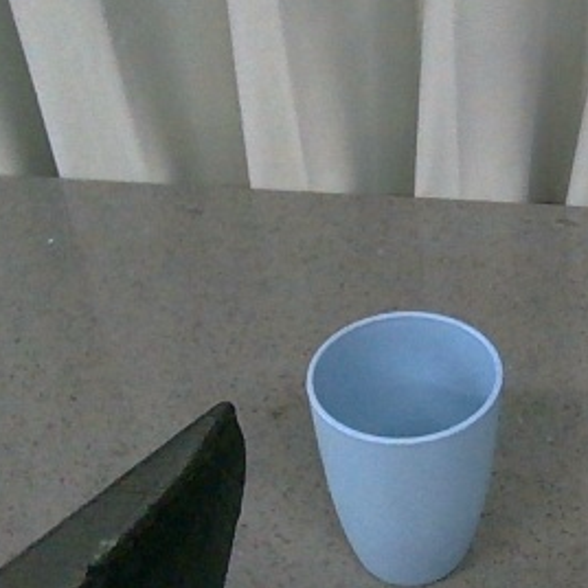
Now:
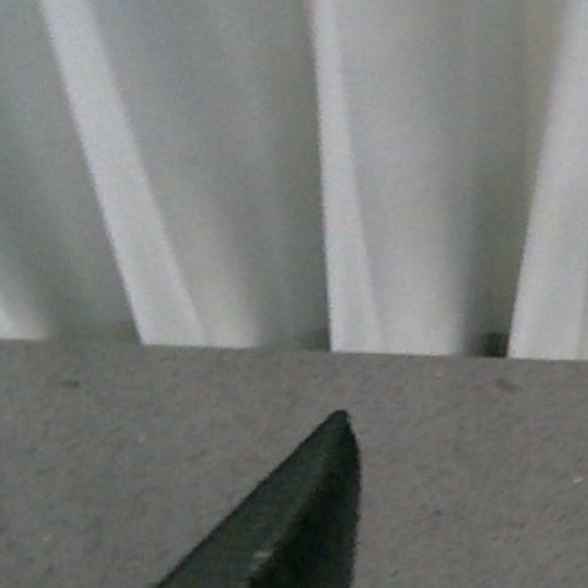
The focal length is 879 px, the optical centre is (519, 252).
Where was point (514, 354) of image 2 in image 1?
[573, 197]
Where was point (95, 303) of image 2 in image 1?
[209, 157]
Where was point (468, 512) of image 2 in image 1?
[540, 303]
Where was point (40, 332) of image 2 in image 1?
[163, 177]
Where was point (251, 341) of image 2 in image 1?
[346, 180]
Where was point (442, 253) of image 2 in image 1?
[516, 103]
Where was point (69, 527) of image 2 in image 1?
[211, 301]
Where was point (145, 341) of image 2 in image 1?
[255, 184]
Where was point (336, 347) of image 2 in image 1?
[419, 189]
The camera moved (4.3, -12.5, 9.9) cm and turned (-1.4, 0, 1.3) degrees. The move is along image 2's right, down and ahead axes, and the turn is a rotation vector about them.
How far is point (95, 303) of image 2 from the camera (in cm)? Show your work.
Same point in image 1: (209, 157)
Lens distortion: small
With the camera's turn undone = (209, 157) rotated by (1.4, 0, -1.3) degrees = (206, 142)
Shift in y = 142 − 303 = -161 px
Pixels from centre = 142 − 252 = -110 px
Depth = (focal length × move down − pixels from centre × move ahead) / shift = (879 × (-12.5) − (-110) × 9.9) / (-161) = (-10987.5 − (-1089)) / (-161) = -9898.5 / (-161) = 61.5 cm
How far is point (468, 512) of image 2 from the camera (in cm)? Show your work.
Same point in image 1: (540, 303)
Lens distortion: small
With the camera's turn undone = (540, 303) rotated by (1.4, 0, -1.3) degrees = (541, 281)
Shift in y = 281 − 512 = -231 px
Pixels from centre = 281 − 252 = 29 px
Depth = (focal length × move down − pixels from centre × move ahead) / shift = (879 × (-12.5) − 29 × 9.9) / (-231) = (-10987.5 − 287.1) / (-231) = -11274.6 / (-231) = 48.8 cm
